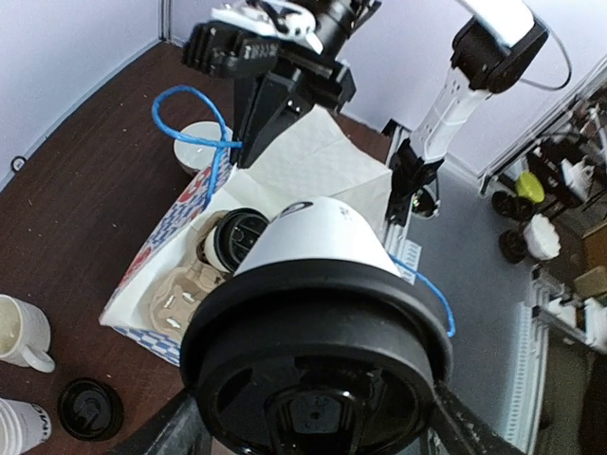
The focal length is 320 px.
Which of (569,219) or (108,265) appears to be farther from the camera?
(569,219)

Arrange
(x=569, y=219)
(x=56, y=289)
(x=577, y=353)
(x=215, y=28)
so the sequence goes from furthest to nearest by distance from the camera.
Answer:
1. (x=569, y=219)
2. (x=577, y=353)
3. (x=56, y=289)
4. (x=215, y=28)

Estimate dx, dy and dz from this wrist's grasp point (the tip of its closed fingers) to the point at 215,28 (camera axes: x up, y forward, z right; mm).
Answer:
(150, 29, -46)

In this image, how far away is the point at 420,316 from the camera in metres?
0.08

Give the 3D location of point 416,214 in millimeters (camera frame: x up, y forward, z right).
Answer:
(49, 679, 231)

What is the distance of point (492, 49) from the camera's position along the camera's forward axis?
318 mm

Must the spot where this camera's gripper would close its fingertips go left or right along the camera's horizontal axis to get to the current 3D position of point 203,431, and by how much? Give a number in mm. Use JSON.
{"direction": "left", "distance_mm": 37}

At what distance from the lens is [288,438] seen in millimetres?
84

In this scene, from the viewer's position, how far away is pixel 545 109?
0.57 metres

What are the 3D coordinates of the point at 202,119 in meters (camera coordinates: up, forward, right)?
(0.253, 0.631, -0.237)

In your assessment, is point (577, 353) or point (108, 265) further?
point (577, 353)

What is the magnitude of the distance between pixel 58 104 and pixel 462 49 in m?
0.80

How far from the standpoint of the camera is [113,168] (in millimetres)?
524

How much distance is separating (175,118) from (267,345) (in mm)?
676

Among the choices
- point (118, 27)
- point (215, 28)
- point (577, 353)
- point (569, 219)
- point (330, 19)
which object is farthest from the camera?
point (569, 219)

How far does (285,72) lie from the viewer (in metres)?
0.20

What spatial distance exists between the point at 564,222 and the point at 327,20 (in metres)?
3.25

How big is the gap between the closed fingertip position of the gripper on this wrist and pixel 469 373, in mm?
595

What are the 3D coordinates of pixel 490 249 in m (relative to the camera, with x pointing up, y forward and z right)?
(-0.032, 0.710, 0.444)

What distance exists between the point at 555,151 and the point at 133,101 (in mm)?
1453

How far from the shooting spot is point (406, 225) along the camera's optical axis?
65.6cm

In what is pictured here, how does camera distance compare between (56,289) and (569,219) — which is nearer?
(56,289)

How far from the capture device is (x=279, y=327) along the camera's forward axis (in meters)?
0.07

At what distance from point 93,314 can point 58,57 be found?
0.53 m

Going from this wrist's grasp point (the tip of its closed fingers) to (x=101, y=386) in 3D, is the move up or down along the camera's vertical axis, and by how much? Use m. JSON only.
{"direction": "down", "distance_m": 0.148}

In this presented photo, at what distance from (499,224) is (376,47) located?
0.55 metres

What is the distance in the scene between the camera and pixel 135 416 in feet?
1.21
